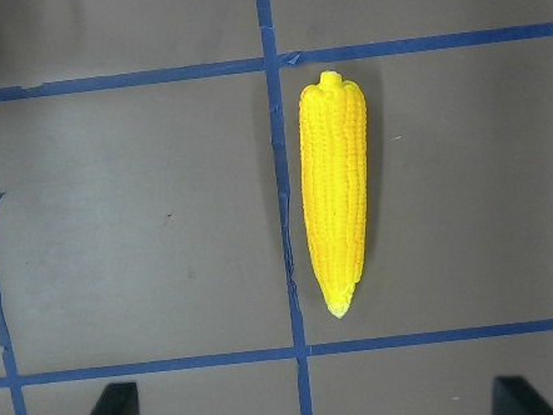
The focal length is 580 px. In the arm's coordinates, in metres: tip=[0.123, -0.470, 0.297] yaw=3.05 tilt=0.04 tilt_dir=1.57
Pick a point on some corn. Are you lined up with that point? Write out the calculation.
Corn: pixel (332, 104)
Where the gripper would land: (285, 201)
Error right in the image ≈ 0.032 m
Error up in the image ≈ 0.077 m
Image right, in the arm's axes = (cos(yaw), sin(yaw)) = (cos(3.05), sin(3.05)) = (-0.996, 0.091)
Image up, in the arm's axes = (-sin(yaw), cos(yaw)) = (-0.091, -0.996)
Move = error right × image right + error up × image up = 0.032 × (-0.996, 0.091) + 0.077 × (-0.091, -0.996) = (-0.039, -0.074) m
New position = tip + move = (0.123, -0.470) + (-0.039, -0.074) = (0.084, -0.544) m
Length of the move = √((-0.039)² + (-0.074)²) = 0.084 m
Lined up (within 0.02 m)? 0.084 ≥ 0.02, so no
